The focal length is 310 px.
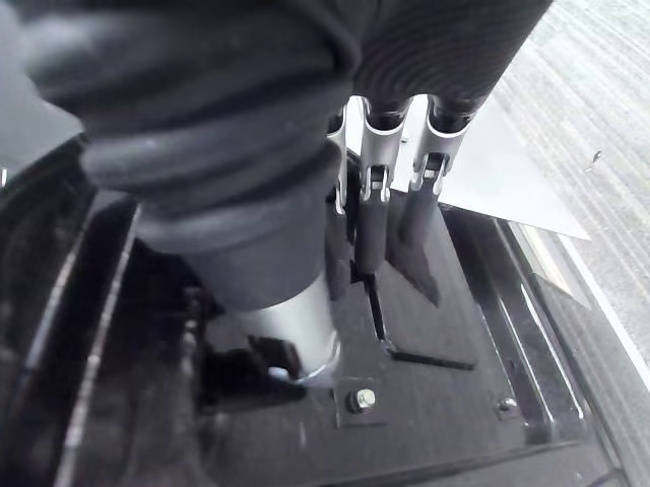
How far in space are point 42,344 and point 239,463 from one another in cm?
6.5

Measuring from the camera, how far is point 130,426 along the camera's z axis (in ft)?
0.284

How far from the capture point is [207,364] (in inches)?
3.76

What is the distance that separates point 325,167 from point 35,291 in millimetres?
90

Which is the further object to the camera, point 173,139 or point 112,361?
point 112,361

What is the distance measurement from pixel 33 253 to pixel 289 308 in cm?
7.8

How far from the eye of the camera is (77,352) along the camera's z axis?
90mm

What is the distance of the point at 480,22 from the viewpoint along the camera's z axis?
51 mm

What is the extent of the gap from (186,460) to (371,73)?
0.109m

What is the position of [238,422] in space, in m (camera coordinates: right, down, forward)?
(-0.023, 0.050, 0.091)

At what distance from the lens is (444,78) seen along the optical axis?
63mm

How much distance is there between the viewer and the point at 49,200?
9.3 cm

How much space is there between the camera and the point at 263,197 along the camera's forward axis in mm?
52

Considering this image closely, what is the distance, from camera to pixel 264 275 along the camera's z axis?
6.0cm

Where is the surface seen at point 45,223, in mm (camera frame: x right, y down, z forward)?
(-81, -9, 90)

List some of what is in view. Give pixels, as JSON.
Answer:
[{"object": "small screw", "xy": [358, 398]}, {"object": "black panel", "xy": [437, 396]}]

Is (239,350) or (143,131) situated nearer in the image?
(143,131)

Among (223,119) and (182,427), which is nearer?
(223,119)
